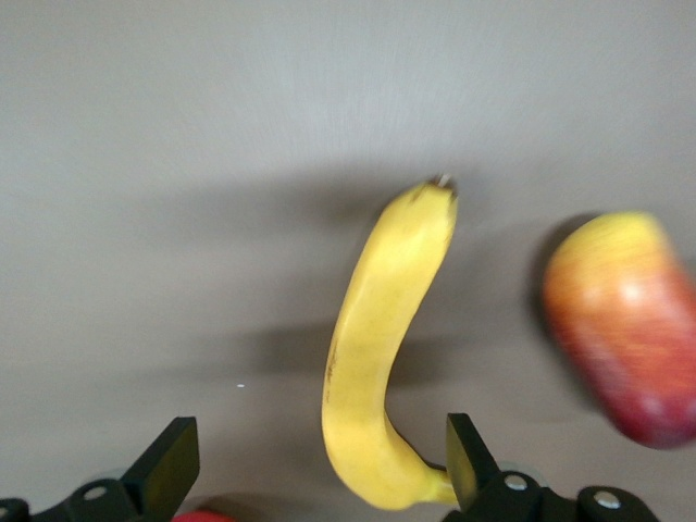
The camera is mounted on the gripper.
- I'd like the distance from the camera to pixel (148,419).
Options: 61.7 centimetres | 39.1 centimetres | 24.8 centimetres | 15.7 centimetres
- 24.8 centimetres
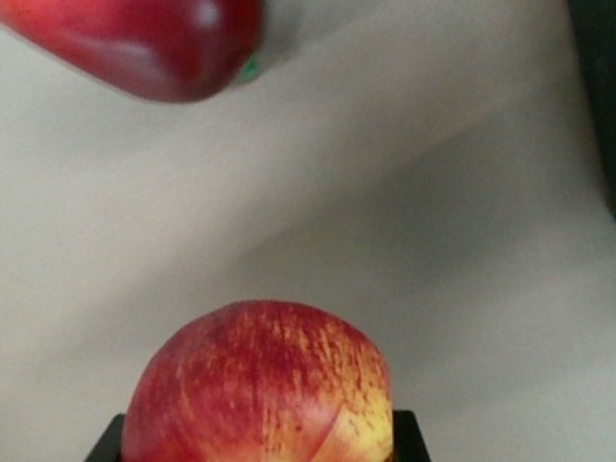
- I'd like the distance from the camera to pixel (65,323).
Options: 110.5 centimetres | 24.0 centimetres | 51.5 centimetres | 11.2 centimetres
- 24.0 centimetres
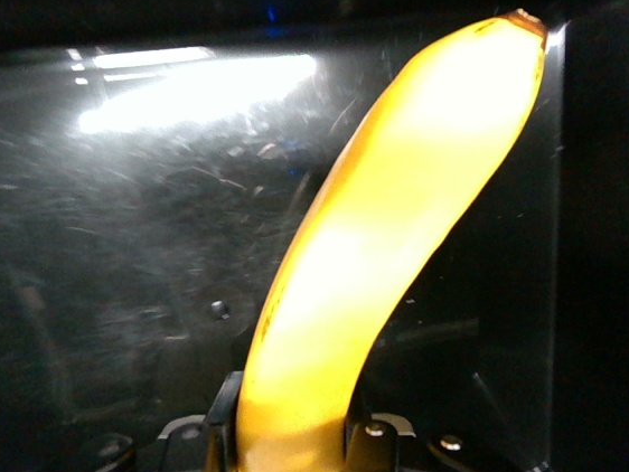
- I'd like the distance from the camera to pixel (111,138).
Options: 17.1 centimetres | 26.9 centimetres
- 17.1 centimetres
